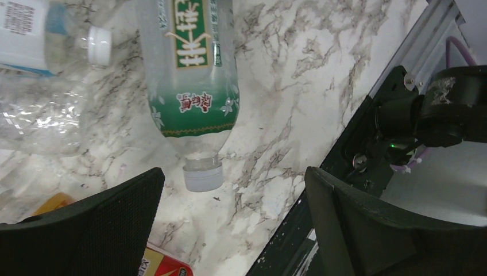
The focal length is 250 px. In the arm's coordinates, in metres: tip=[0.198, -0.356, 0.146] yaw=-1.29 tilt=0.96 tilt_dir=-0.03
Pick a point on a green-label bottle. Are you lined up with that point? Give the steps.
Green-label bottle: pixel (185, 26)
Going straight down, the gripper lands at: (214, 167)
Offset right in the image ≈ -0.027 m
Offset up in the image ≈ 0.088 m
Image right, in the arm's axes = (cos(yaw), sin(yaw)) = (cos(-1.29), sin(-1.29)) = (0.277, -0.961)
Image up, in the arm's axes = (-sin(yaw), cos(yaw)) = (0.961, 0.277)
Move = offset right * image right + offset up * image up = -0.027 * (0.277, -0.961) + 0.088 * (0.961, 0.277) = (0.077, 0.050) m
Goal = tip + move = (0.198, -0.356) + (0.077, 0.050) = (0.275, -0.306) m
Length of the move = sqrt(0.077^2 + 0.050^2) = 0.092 m
Lined up (within 0.02 m)? 0.092 >= 0.02, so no
